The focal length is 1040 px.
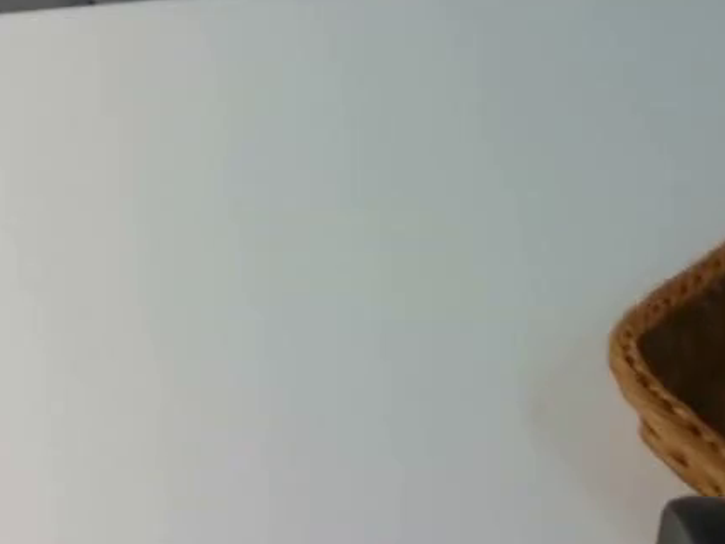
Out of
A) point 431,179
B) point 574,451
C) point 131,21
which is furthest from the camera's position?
point 131,21

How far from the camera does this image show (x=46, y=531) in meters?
0.487

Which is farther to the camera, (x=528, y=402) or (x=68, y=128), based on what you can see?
(x=68, y=128)

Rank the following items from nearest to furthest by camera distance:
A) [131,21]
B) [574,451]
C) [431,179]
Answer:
[574,451] → [431,179] → [131,21]

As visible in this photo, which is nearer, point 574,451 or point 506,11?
point 574,451

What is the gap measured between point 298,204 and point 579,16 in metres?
0.255

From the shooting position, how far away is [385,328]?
0.556 meters

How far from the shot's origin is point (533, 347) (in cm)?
55.1

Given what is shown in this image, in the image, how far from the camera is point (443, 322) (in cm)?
55.9

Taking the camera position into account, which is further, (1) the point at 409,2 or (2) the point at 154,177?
(1) the point at 409,2

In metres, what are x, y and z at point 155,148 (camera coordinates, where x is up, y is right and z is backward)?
(0.076, -0.128, -0.643)

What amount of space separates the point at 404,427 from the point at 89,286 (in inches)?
7.60

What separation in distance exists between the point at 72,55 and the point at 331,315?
11.16 inches

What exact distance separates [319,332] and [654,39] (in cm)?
32.4

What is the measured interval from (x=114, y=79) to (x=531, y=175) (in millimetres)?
280

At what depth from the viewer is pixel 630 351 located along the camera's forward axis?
45.6cm

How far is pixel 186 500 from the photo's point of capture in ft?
1.624

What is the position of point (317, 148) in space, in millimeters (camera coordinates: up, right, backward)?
(76, -28, -642)

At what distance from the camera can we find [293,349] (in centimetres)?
54.8

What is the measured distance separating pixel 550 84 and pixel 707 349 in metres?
0.242

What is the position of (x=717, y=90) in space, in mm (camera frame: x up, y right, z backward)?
(115, 226, -673)

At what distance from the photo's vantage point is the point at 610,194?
61.6 cm

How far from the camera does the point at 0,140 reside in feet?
2.131
